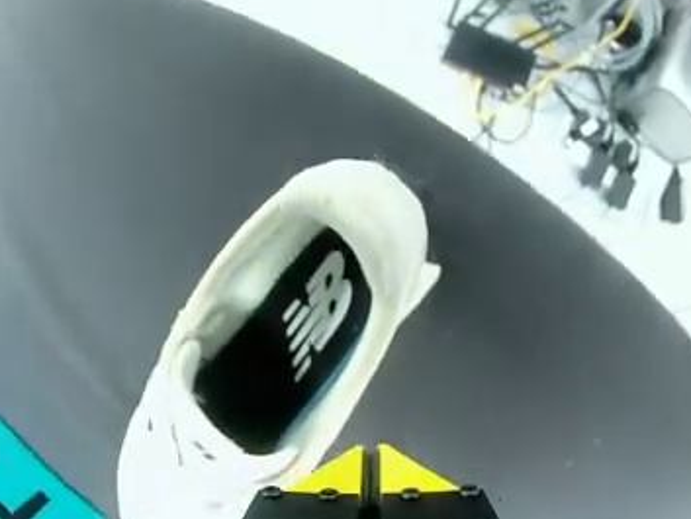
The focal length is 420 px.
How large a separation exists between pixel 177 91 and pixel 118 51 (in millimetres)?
70

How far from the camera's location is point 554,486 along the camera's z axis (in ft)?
0.76

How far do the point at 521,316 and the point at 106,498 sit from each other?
0.35 meters

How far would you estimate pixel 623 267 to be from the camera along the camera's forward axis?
222mm

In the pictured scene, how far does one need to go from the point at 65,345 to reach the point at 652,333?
0.42m

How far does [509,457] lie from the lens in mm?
233

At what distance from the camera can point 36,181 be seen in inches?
9.82

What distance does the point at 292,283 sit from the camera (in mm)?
192

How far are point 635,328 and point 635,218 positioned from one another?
2.597 ft

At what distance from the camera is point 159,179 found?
0.24m

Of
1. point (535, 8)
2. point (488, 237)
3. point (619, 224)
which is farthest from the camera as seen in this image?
point (619, 224)

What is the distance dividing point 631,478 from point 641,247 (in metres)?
0.94

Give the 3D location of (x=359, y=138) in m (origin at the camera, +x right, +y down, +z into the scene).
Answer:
(0.007, -0.070, 0.230)

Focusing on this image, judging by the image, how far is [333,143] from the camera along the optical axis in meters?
0.23

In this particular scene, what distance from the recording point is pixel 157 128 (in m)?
0.24

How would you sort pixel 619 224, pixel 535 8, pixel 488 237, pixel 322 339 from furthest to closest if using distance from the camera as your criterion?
pixel 619 224
pixel 535 8
pixel 488 237
pixel 322 339

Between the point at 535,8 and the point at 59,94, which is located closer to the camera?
the point at 59,94

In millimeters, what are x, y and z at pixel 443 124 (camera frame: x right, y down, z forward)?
(55, -79, 227)

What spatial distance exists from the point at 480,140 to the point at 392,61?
0.27 metres

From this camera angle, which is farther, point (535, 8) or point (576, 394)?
point (535, 8)

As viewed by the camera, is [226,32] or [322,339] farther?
[226,32]

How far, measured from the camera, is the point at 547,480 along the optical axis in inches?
9.12

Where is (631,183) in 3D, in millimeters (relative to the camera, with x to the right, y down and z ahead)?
(646, -189, 772)
